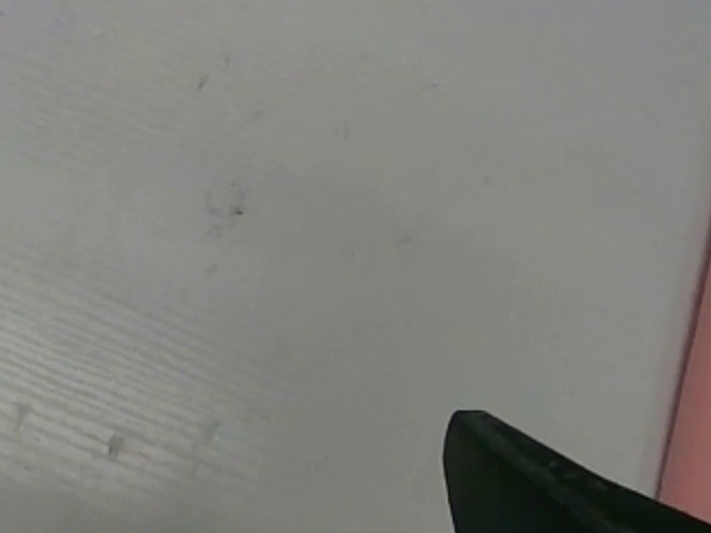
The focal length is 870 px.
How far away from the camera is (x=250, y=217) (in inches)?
11.20

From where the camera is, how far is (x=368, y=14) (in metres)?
0.316

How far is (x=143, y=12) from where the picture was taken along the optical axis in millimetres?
287

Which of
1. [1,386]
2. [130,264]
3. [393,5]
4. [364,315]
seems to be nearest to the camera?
[1,386]

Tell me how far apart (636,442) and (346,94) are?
0.157m

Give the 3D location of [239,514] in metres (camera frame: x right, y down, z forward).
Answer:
(-0.036, 0.076, 0.262)

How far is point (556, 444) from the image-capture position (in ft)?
1.002

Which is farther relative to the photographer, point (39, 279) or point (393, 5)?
point (393, 5)

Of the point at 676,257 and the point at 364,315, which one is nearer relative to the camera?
the point at 364,315

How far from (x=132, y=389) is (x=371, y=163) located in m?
0.112

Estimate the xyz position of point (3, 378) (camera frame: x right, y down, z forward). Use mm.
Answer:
(-104, 33, 246)

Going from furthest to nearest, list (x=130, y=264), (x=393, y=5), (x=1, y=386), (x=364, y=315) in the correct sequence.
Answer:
(x=393, y=5) > (x=364, y=315) > (x=130, y=264) > (x=1, y=386)

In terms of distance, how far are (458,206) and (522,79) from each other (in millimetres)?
57

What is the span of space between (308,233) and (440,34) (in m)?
0.091

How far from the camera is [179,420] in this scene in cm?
26.2

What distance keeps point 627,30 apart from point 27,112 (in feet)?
0.742

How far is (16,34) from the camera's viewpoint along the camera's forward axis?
270 mm

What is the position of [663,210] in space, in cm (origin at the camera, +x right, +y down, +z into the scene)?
(11.2, -2.0, 34.2)

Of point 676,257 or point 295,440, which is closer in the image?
point 295,440

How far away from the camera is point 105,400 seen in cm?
25.5

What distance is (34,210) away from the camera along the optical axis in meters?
0.260

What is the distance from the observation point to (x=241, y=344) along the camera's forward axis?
0.274 metres

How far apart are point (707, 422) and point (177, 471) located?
0.188 meters
